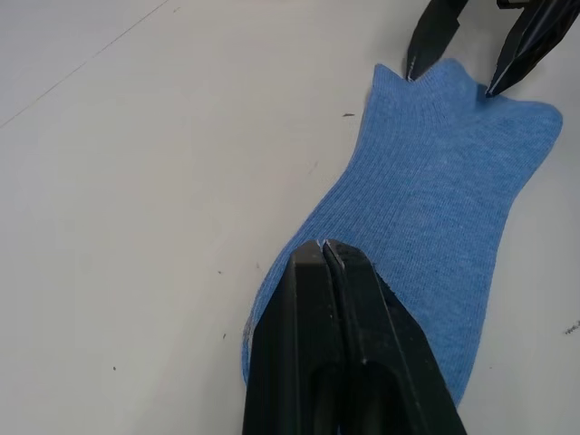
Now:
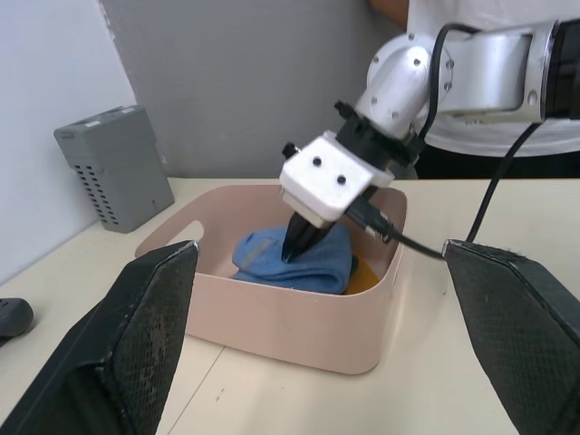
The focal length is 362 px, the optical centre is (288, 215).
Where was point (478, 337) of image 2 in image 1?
on the gripper
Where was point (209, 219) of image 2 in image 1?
out of view
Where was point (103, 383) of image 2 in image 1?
on the gripper
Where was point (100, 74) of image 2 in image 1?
out of view
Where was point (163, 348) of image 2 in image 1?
on the gripper
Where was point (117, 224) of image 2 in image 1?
out of view
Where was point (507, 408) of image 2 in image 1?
on the gripper
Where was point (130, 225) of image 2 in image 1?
out of view
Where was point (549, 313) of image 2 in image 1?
on the gripper
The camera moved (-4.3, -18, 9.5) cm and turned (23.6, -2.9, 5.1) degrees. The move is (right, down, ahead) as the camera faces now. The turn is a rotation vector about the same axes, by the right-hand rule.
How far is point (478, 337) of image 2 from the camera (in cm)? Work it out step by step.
In image 1: it moves with the camera, so can't triangulate
Depth by eye ≈ 8.6 cm
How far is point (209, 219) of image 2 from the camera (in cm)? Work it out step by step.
In image 1: out of view, so can't triangulate
Depth by eye ≈ 43.4 cm
